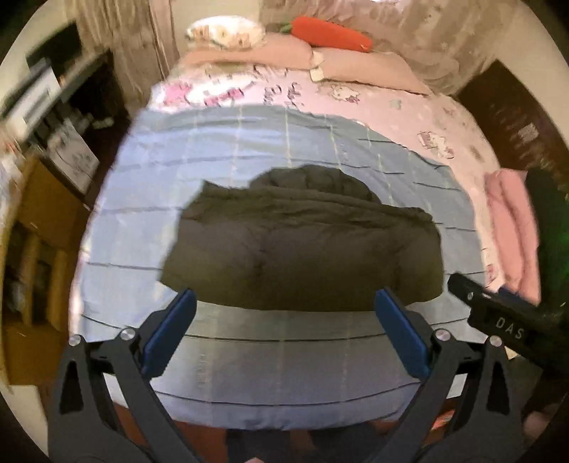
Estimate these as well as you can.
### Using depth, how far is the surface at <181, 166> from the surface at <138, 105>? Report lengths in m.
1.354 m

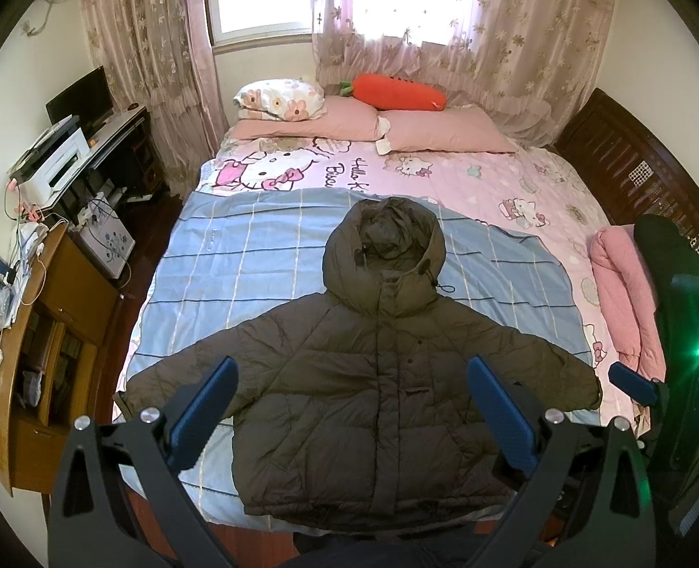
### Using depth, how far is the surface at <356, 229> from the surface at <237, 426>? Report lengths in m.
0.530 m

